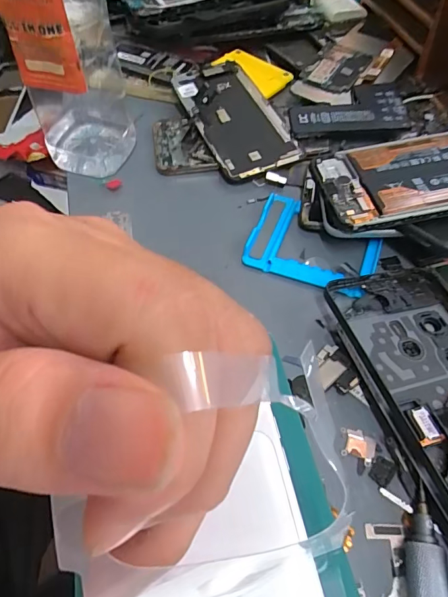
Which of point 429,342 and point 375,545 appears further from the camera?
point 429,342

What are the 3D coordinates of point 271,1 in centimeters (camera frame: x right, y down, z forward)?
(4.5, -28.6, 41.4)

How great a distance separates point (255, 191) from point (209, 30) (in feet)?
0.676

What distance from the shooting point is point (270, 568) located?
0.505 feet

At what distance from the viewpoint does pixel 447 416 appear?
8.26 inches

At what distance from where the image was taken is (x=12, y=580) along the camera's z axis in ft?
1.252

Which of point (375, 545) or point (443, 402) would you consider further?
point (443, 402)

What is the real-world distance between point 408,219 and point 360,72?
0.190m

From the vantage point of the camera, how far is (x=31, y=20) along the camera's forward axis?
0.246m

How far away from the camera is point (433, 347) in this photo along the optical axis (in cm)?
24.0

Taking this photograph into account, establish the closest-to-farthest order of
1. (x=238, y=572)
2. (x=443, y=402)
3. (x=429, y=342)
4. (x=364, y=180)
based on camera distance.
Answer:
(x=238, y=572) < (x=443, y=402) < (x=429, y=342) < (x=364, y=180)

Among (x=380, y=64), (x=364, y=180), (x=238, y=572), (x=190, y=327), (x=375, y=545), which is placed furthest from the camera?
(x=380, y=64)

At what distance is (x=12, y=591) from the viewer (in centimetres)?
37.9

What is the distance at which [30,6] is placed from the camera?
239mm

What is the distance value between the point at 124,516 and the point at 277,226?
0.791ft

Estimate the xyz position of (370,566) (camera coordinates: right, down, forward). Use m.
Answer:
(0.063, 0.115, 0.185)

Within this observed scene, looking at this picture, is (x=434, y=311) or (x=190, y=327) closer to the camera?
(x=190, y=327)

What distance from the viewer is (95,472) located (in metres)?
0.066

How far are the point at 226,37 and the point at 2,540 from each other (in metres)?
0.516

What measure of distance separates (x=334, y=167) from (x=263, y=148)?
0.067 m

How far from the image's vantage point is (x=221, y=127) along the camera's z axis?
0.347 m

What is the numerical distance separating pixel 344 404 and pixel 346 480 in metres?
0.037

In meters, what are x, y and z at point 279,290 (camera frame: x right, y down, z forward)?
(0.035, -0.005, 0.271)
